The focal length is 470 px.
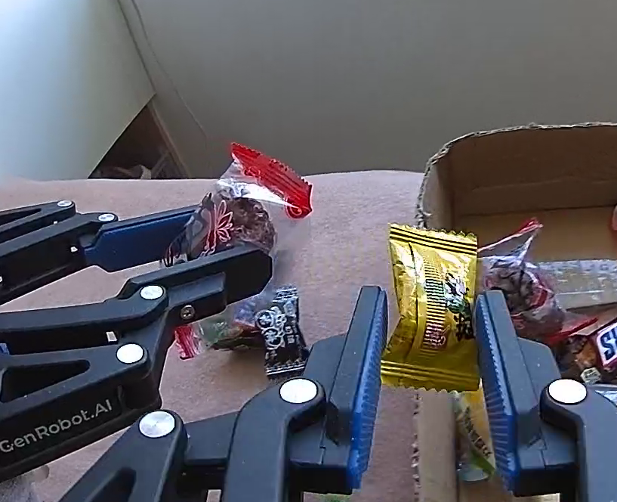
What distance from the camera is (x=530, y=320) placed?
19.5cm

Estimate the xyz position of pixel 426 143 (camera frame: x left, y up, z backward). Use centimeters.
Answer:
(-20.1, 18.5, -76.9)

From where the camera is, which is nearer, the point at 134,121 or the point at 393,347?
the point at 393,347

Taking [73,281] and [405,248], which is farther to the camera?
[73,281]

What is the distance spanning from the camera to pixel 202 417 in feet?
0.851

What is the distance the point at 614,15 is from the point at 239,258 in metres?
0.646

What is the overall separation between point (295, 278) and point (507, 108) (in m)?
0.544

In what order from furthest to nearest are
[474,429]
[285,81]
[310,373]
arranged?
[285,81] → [474,429] → [310,373]

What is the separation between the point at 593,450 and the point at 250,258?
0.406ft

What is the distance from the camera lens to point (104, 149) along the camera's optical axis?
0.776 meters

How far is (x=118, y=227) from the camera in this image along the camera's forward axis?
171 mm

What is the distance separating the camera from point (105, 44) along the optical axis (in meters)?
0.729

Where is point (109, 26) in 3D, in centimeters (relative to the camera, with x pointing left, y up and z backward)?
(38.7, 37.9, -72.9)

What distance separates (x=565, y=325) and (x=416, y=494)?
0.115 metres

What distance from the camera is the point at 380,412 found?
0.750ft

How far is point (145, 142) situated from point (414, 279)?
0.941m

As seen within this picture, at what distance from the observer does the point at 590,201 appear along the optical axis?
0.839ft

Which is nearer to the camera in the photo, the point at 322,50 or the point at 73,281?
the point at 73,281

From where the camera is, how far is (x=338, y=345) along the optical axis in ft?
0.340

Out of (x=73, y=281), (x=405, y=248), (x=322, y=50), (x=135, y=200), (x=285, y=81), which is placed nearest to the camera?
(x=405, y=248)

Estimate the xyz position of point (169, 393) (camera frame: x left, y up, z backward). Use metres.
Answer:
(0.090, -0.089, -0.276)

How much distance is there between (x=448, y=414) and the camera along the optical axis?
7.44 inches

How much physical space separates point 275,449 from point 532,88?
0.711 metres
